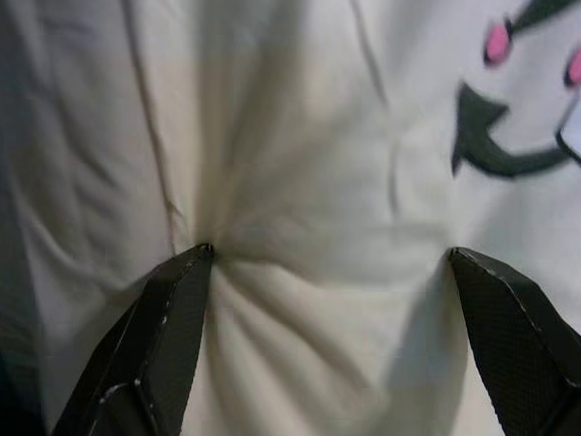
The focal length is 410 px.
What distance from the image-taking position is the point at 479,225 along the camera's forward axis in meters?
0.11

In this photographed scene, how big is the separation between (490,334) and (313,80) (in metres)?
0.07

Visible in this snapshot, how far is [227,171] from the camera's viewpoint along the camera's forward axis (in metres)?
0.10

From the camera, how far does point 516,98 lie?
0.10 m

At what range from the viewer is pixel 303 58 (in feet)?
0.27

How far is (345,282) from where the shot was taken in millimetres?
102

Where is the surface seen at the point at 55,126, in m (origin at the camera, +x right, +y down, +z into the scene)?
(-0.051, -0.020, 0.089)

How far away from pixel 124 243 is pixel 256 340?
0.132 feet

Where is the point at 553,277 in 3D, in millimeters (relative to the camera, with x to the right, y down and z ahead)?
(74, 17, 114)

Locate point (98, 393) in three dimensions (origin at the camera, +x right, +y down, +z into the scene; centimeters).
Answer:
(-3.0, 2.7, 6.5)

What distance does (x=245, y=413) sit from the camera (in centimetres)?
10.7

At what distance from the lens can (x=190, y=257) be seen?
0.09 metres

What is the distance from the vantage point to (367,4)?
79mm

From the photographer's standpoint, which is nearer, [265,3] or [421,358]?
[265,3]

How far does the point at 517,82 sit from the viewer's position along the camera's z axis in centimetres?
10.0

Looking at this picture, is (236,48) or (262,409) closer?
(236,48)

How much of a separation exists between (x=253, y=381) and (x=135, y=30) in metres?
0.09

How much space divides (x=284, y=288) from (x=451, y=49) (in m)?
0.07

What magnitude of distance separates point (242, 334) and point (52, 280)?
0.05 meters
